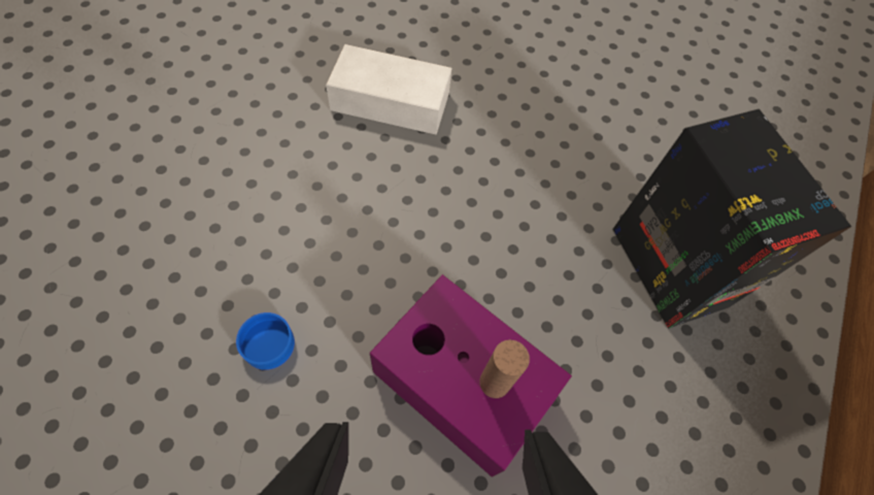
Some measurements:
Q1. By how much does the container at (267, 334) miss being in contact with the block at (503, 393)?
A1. 0.055 m

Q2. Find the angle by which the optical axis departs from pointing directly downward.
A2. 28°

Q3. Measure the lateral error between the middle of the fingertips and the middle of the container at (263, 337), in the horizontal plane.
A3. 0.133 m

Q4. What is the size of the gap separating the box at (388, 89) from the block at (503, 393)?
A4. 0.149 m

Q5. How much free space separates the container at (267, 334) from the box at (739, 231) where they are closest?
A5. 0.250 m

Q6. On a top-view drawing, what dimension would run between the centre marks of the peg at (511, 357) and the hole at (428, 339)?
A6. 0.046 m

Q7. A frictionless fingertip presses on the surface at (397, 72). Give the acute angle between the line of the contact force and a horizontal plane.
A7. 90°

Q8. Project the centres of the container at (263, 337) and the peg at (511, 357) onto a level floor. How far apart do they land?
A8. 0.148 m

